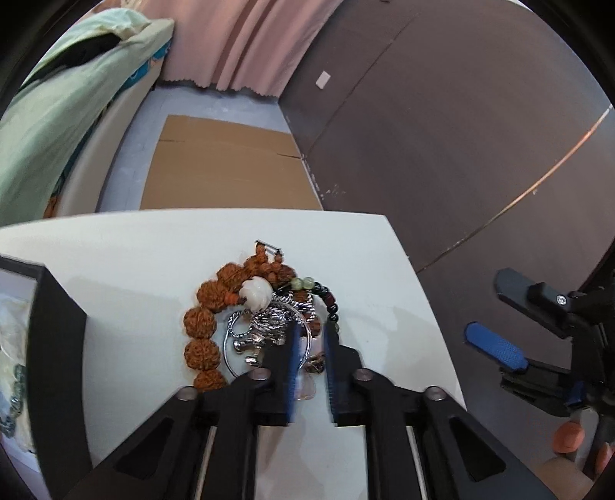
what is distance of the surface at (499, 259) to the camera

~40.5 cm

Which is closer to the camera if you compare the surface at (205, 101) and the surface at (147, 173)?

the surface at (147, 173)

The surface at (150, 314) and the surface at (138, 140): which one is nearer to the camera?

the surface at (150, 314)

